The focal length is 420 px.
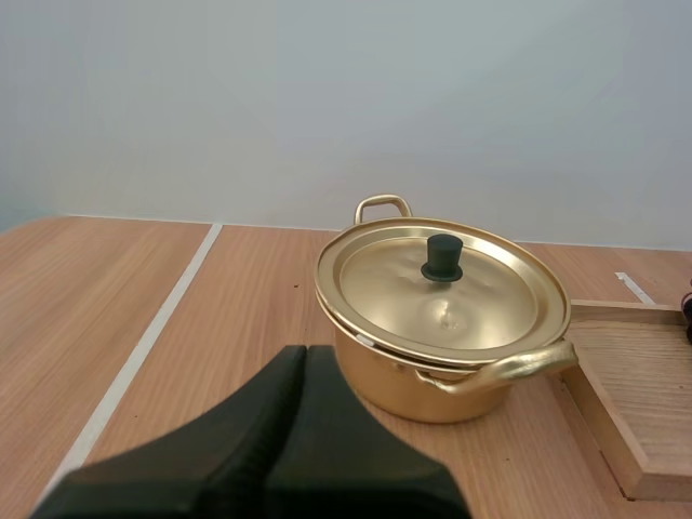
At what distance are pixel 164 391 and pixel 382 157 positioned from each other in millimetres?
306

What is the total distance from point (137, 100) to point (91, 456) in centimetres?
33.8

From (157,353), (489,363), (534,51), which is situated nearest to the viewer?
(489,363)

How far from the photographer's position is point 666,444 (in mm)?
259

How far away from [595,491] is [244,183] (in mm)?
411

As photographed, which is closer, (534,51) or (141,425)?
(141,425)

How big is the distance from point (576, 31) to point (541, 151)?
115 mm

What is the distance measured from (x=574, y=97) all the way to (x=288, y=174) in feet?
1.00

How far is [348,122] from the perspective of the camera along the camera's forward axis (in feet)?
1.43

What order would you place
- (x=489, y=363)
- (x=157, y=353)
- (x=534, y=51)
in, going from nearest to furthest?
(x=489, y=363), (x=157, y=353), (x=534, y=51)

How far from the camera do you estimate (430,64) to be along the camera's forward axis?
1.331ft

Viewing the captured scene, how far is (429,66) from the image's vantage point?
0.41 metres

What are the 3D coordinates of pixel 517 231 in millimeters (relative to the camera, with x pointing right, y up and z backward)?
(197, 25, -500)

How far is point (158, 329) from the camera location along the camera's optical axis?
1.114 ft

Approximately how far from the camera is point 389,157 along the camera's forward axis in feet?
1.50

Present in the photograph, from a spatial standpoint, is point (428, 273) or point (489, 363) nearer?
point (489, 363)

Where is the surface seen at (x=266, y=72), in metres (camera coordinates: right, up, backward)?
(-0.083, 0.177, -0.412)

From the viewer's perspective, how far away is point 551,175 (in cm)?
46.3

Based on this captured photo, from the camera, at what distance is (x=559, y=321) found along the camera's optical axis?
0.26m

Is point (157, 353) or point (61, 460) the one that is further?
point (157, 353)

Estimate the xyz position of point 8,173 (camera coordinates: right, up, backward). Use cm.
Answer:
(-38.7, 9.0, -47.2)

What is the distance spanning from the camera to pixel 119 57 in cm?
40.6

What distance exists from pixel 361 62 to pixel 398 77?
39mm
